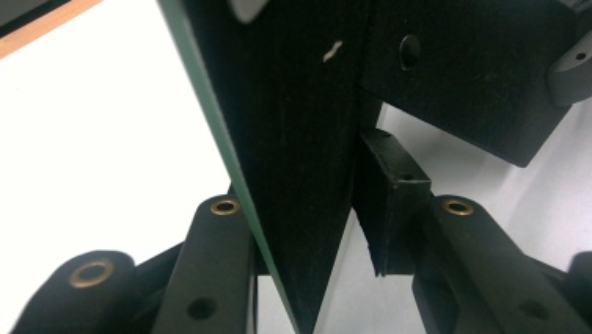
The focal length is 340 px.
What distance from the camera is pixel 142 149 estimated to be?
205 millimetres

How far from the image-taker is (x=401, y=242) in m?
0.078

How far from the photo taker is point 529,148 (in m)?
0.148

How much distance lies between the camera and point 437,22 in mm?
112

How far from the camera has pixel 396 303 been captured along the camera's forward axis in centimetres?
13.3

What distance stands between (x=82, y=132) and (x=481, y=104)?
0.227 metres

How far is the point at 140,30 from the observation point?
297mm

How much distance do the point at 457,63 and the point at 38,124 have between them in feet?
0.839

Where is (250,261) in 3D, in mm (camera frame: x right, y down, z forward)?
(-8, 17, 61)

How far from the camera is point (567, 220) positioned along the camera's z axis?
0.479 ft

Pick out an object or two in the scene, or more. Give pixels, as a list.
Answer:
- panel (299,177)

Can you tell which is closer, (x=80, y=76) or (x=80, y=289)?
(x=80, y=289)

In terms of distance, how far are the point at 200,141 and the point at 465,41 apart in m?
0.146

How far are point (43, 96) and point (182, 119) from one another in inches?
4.73

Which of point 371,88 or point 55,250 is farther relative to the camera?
point 55,250

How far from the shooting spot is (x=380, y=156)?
0.282 ft

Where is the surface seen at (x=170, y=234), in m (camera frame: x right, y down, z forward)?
(-0.061, 0.033, 0.165)
